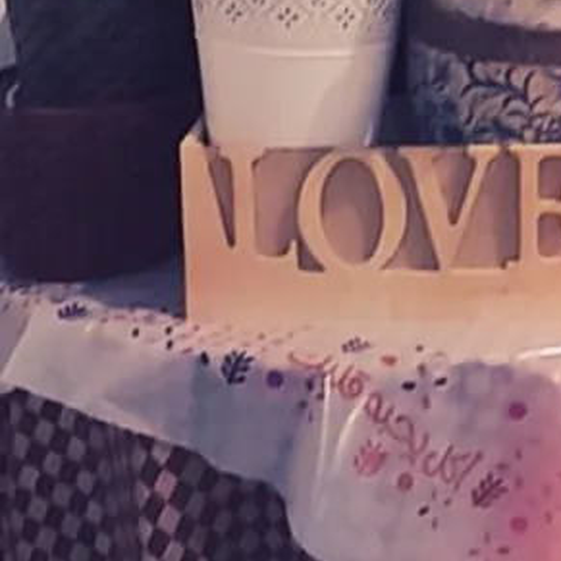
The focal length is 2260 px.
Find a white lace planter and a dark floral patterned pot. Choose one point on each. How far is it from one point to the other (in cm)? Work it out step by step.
White lace planter: at (295, 43), depth ≈ 141.2 cm
Dark floral patterned pot: at (511, 76), depth ≈ 141.9 cm
Gap across the image ≈ 13.7 cm
Depth gap = 141.9 - 141.2 = 0.7 cm
Total distance = √(gap across the image² + depth gap²) = √(13.7² + 0.7²) = 13.7 cm
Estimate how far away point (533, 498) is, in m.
1.377
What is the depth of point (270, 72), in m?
1.418
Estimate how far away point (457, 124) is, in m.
1.440
